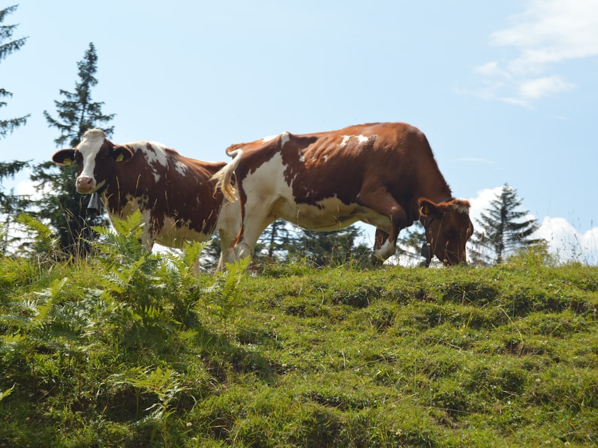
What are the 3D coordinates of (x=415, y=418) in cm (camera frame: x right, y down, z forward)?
(93, 155, 533)

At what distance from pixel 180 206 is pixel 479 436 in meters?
8.49

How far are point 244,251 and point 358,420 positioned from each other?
6.00m

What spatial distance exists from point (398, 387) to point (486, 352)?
1.17 m

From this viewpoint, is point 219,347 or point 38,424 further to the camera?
point 219,347

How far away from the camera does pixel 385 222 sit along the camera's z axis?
1046cm

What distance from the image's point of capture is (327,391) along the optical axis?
558cm

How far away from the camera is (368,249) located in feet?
34.2

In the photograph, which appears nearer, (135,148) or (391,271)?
(391,271)

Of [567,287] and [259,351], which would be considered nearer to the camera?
[259,351]

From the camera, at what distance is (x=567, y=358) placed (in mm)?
6250

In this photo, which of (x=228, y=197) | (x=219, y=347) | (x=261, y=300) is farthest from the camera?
(x=228, y=197)

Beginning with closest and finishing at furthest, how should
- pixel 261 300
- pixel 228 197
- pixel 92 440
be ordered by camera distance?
pixel 92 440 → pixel 261 300 → pixel 228 197

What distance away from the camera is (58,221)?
2468 centimetres

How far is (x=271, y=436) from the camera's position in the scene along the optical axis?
5084 millimetres

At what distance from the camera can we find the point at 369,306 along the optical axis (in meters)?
7.36

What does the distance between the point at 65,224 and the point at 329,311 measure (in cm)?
1801

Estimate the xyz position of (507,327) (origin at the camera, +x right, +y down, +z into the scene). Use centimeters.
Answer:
(215, 106, 691)

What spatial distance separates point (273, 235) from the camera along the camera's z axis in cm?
3283

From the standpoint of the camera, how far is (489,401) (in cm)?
573

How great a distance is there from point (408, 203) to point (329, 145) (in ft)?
5.50

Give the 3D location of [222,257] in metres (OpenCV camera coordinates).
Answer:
(-1.49, 0.64, 12.93)

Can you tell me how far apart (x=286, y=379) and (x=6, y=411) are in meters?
2.26
